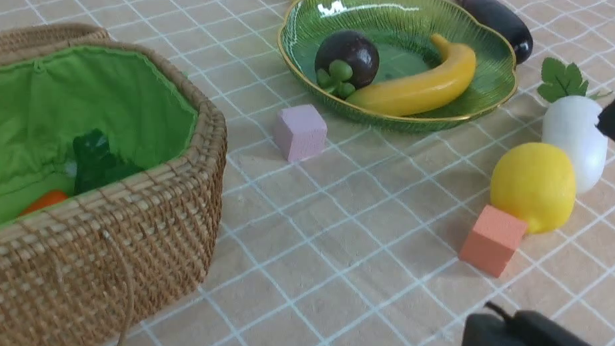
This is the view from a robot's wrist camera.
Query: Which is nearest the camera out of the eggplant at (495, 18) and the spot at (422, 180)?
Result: The spot at (422, 180).
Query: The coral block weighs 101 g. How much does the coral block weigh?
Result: The coral block weighs 101 g.
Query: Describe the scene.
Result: A table with a checked cloth holds a green-lined basket on the left and a shiny green dish with a gold rim at the top. Toy-like fruits and vegetables are in the dish, in the basket and on the cloth. Two small blocks, one pale purple and one coral, also sit on the cloth.
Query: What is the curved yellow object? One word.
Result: Banana
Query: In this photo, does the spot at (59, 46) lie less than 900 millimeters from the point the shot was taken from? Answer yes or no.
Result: Yes.
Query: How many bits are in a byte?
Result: Eight bits
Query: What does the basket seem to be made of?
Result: It seems to be made of woven wicker.
